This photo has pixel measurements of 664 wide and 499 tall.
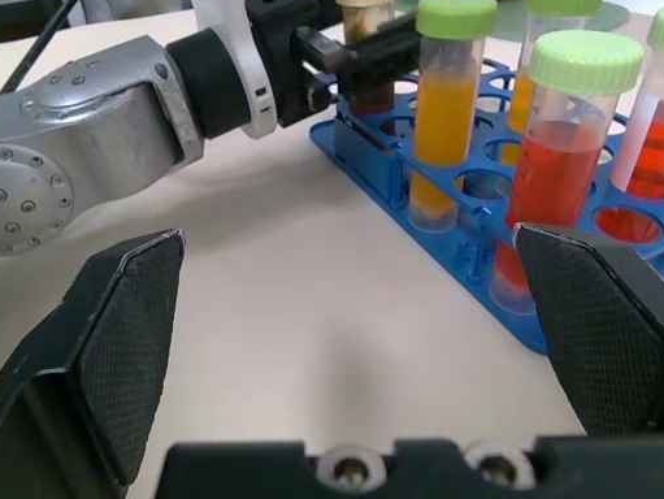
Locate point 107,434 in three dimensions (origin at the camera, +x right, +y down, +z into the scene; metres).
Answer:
(-0.029, 0.024, 0.065)

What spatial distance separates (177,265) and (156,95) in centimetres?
14.5

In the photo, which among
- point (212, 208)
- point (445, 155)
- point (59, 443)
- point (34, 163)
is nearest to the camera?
point (59, 443)

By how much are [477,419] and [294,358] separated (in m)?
0.075

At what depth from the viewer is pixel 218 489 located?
0.151 feet

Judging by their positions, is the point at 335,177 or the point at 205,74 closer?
the point at 205,74

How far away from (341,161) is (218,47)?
4.90 inches

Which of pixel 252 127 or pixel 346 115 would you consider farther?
pixel 346 115

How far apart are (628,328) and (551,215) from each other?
141 mm

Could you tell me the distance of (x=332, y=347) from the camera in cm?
22.1

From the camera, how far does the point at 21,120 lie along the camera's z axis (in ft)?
0.643

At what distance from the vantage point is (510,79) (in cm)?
33.4

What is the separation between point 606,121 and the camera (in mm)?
175

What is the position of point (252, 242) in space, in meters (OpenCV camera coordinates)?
(-0.043, -0.004, 0.278)

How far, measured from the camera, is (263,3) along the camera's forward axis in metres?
0.235

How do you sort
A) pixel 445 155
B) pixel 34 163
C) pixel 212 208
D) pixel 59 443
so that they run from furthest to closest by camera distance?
pixel 212 208, pixel 445 155, pixel 34 163, pixel 59 443

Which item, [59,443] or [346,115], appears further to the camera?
[346,115]

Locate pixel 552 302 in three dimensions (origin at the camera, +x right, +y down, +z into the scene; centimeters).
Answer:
(3.9, 0.9, 9.1)

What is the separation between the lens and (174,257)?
9.9cm

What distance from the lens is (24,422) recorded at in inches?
2.23

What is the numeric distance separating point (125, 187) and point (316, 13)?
0.411 feet

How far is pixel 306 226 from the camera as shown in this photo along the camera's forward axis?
290mm

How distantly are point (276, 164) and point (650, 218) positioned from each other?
21.8cm
